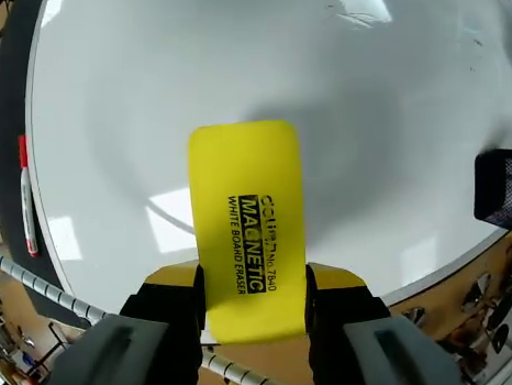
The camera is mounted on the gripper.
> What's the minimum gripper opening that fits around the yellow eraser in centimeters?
4.6 centimetres
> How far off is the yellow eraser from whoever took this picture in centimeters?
9.7 centimetres
